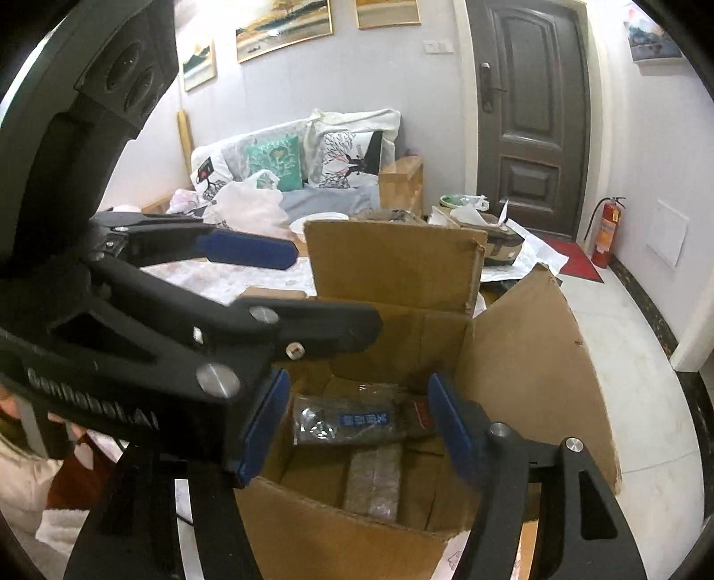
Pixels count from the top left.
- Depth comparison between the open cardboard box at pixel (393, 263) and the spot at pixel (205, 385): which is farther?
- The open cardboard box at pixel (393, 263)
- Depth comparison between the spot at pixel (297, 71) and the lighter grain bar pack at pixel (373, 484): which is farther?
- The spot at pixel (297, 71)
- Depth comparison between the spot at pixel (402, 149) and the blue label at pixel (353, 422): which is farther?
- The spot at pixel (402, 149)
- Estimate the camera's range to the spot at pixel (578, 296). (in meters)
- 1.136 m
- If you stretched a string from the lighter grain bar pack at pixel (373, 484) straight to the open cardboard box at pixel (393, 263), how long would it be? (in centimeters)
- 17.9 cm
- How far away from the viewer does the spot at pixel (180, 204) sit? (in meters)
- 1.689 m
